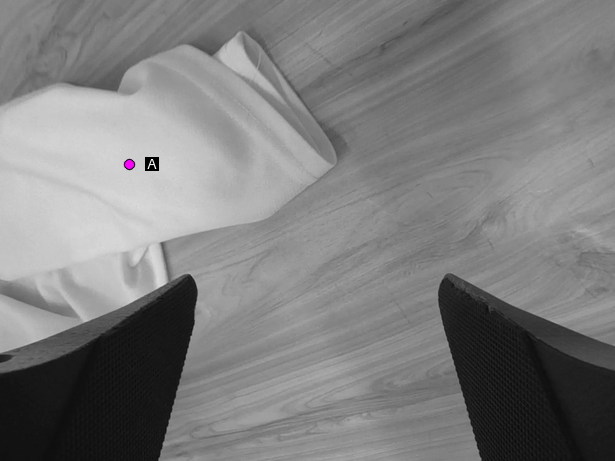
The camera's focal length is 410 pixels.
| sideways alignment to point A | left: 10.8 centimeters |
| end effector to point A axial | 9.3 centimeters |
